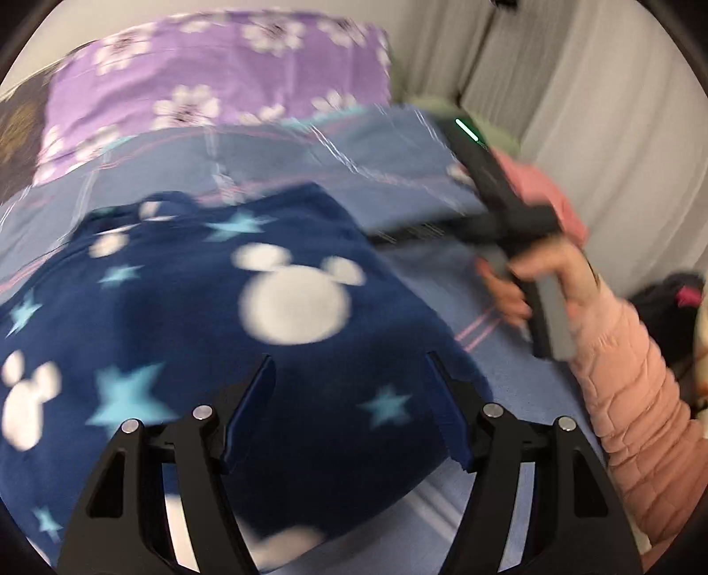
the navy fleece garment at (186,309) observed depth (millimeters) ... 151
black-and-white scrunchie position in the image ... No black-and-white scrunchie in view
